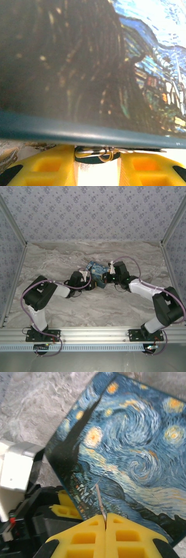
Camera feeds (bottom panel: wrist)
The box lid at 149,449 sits 115 millimetres from the camera.
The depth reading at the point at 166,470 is 104 millimetres.
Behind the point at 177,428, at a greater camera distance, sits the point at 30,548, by 40 millimetres.
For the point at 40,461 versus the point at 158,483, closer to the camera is the point at 158,483.
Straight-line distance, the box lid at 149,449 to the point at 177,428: 25 millimetres.
